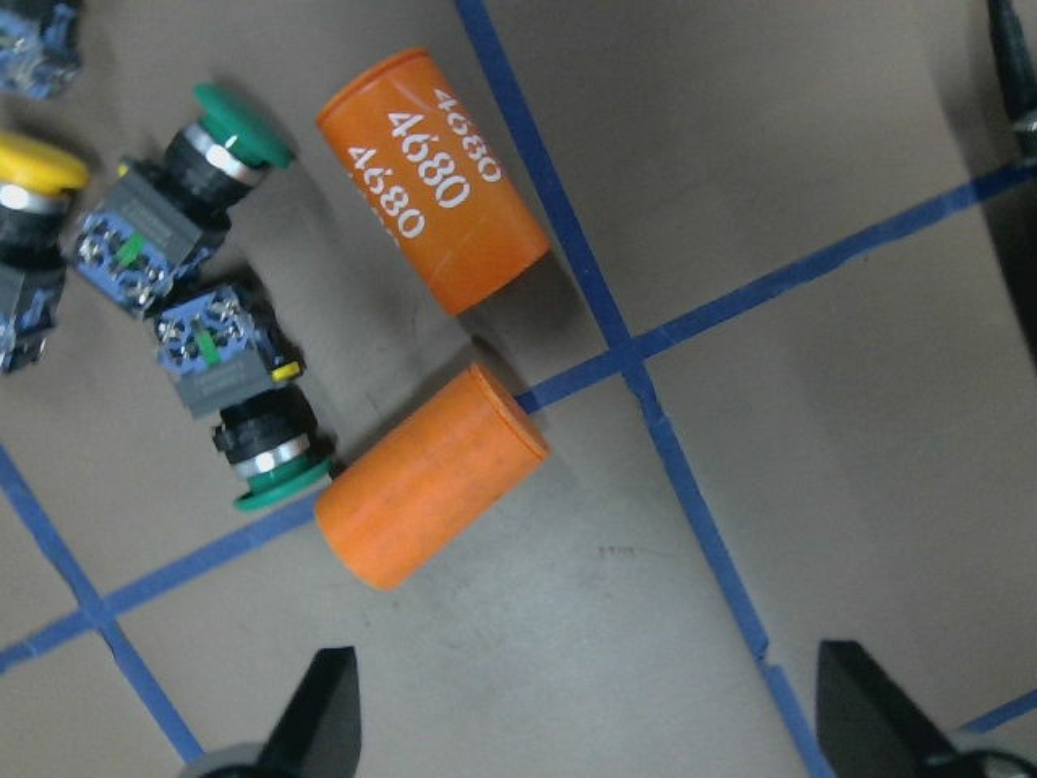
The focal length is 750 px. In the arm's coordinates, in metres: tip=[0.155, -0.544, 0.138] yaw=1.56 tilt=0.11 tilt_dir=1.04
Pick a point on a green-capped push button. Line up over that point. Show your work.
Green-capped push button: pixel (232, 122)
Where the gripper would land: (521, 470)
Offset right in the image ≈ -0.095 m
Offset up in the image ≈ 0.133 m
Image right, in the arm's axes = (cos(yaw), sin(yaw)) = (cos(1.56), sin(1.56)) = (0.011, 1.000)
Image up, in the arm's axes = (-sin(yaw), cos(yaw)) = (-1.000, 0.011)
Move = offset right × image right + offset up × image up = -0.095 × (0.011, 1.000) + 0.133 × (-1.000, 0.011) = (-0.134, -0.094) m
Target = tip + move = (0.155, -0.544) + (-0.134, -0.094) = (0.021, -0.638) m
Distance to move = √((-0.134)² + (-0.094)²) = 0.164 m
Lined up before the move (within 0.02 m)? 0.164 ≥ 0.02, so no
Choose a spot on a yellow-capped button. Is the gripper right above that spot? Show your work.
Yellow-capped button: pixel (38, 166)
Where the gripper would land: (521, 470)
Offset right in the image ≈ -0.160 m
Offset up in the image ≈ 0.120 m
Image right, in the arm's axes = (cos(yaw), sin(yaw)) = (cos(1.56), sin(1.56)) = (0.011, 1.000)
Image up, in the arm's axes = (-sin(yaw), cos(yaw)) = (-1.000, 0.011)
Move = offset right × image right + offset up × image up = -0.160 × (0.011, 1.000) + 0.120 × (-1.000, 0.011) = (-0.122, -0.159) m
Target = tip + move = (0.155, -0.544) + (-0.122, -0.159) = (0.033, -0.703) m
Distance to move = √((-0.122)² + (-0.159)²) = 0.200 m
Lined up (within 0.02 m)? 0.200 ≥ 0.02, so no
